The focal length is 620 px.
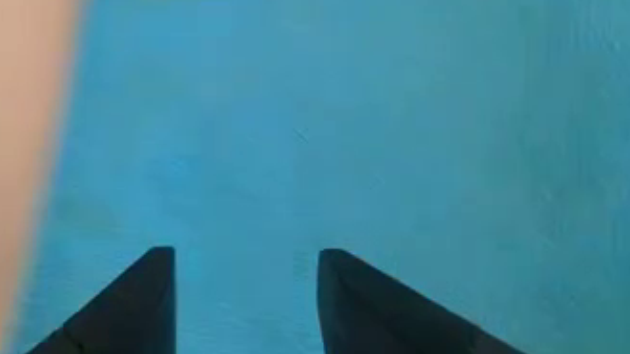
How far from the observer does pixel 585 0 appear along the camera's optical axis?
154 millimetres

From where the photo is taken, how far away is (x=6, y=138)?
6.94 inches

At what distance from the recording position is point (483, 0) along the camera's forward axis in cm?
15.8

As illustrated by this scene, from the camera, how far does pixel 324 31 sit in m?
0.163

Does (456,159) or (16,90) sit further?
(16,90)

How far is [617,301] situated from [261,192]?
8.1cm

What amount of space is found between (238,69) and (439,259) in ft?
0.227

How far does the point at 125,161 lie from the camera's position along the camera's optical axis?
0.168 m

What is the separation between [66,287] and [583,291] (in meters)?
0.128

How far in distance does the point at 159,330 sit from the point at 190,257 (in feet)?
0.290

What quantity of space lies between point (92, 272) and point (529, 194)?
0.366 ft

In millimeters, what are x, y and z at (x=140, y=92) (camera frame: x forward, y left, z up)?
(170, 49, 24)

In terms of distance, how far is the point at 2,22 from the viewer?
0.183 m

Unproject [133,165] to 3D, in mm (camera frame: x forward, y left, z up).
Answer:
(168, 51, 3)

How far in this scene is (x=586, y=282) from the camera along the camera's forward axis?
0.479 feet

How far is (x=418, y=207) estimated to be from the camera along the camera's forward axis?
15.3cm

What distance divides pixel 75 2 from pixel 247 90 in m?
0.064

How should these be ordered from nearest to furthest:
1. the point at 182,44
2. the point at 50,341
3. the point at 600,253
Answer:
1. the point at 50,341
2. the point at 600,253
3. the point at 182,44

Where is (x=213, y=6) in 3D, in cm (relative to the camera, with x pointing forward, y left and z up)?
(16.9, 2.8, 4.7)

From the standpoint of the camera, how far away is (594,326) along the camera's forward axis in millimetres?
145

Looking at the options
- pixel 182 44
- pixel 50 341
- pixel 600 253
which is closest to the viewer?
pixel 50 341

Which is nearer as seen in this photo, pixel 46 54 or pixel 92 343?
pixel 92 343
